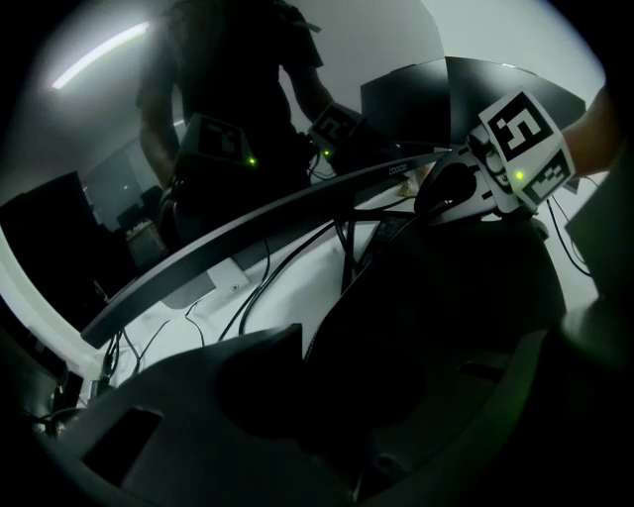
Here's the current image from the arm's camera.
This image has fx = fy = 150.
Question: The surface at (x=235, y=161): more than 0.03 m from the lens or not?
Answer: yep

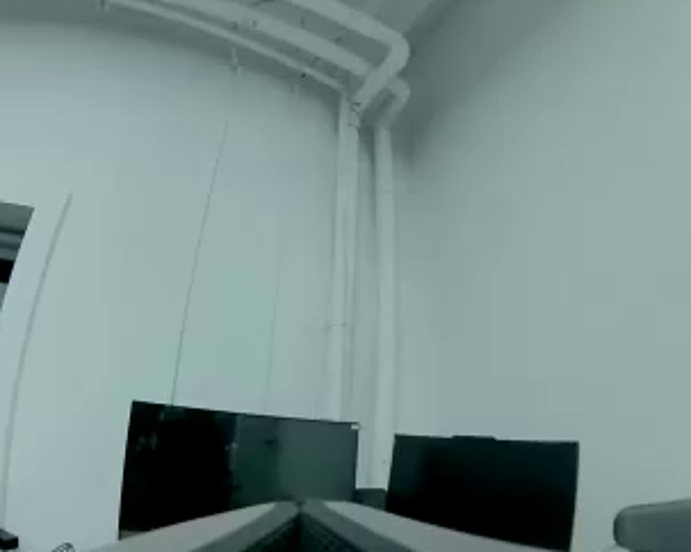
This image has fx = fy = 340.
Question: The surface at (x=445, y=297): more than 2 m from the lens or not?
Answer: nope

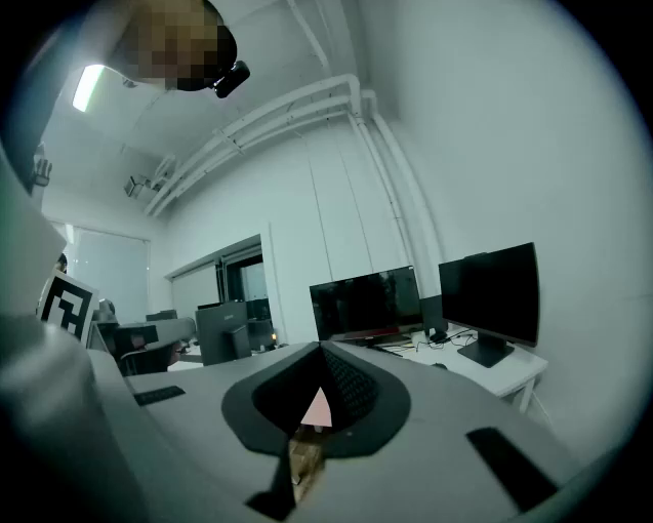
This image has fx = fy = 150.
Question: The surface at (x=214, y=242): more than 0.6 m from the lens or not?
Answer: yep

